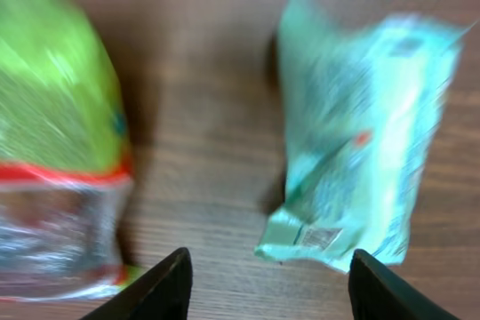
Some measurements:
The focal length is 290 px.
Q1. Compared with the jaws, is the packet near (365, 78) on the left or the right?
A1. right

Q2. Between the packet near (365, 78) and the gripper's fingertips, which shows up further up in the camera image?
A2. the packet near (365, 78)

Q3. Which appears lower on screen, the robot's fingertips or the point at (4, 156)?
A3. the robot's fingertips

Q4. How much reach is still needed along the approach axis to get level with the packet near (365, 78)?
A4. 39 millimeters

